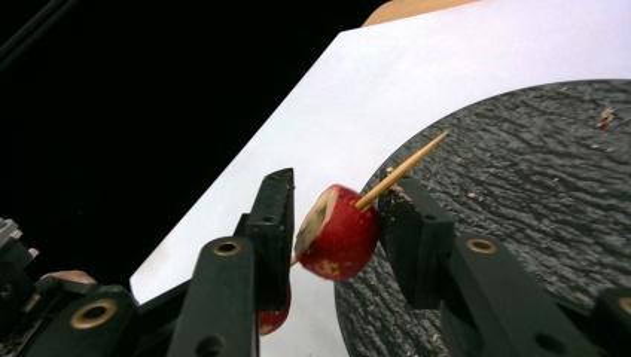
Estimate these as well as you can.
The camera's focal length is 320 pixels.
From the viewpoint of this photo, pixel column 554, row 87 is 19.4cm away.
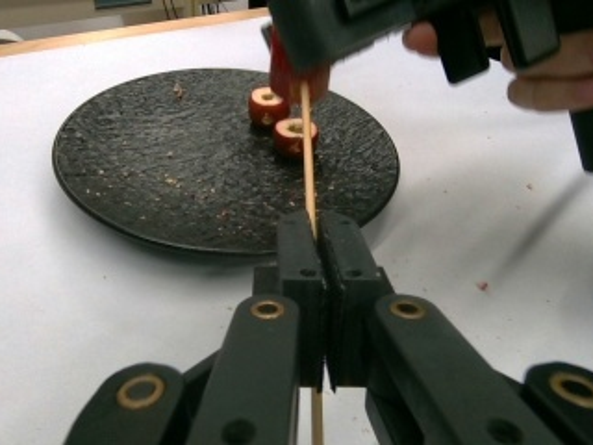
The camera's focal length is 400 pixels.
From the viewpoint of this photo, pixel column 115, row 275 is 18.8cm away.
